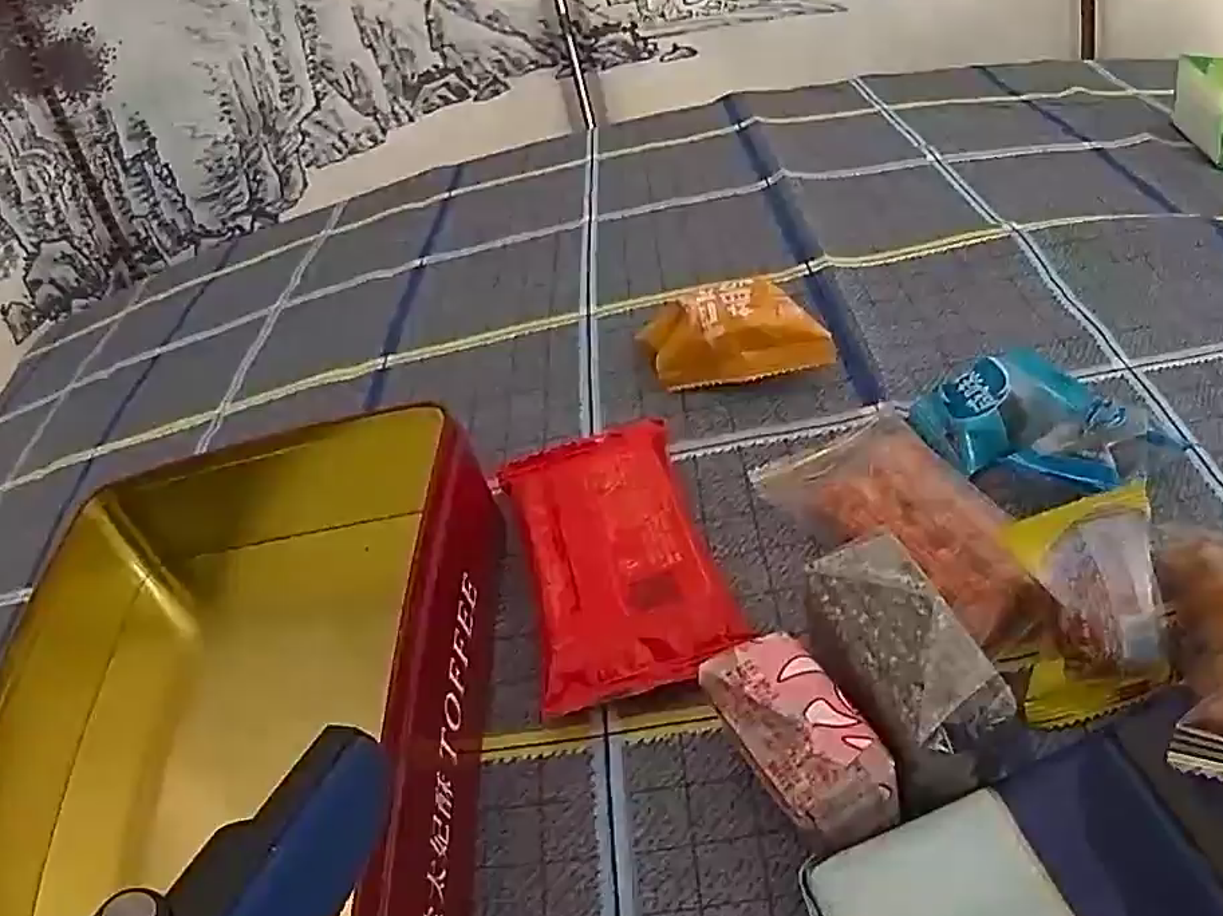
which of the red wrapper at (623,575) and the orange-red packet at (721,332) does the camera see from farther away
The orange-red packet
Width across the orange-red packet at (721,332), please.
3.6 centimeters
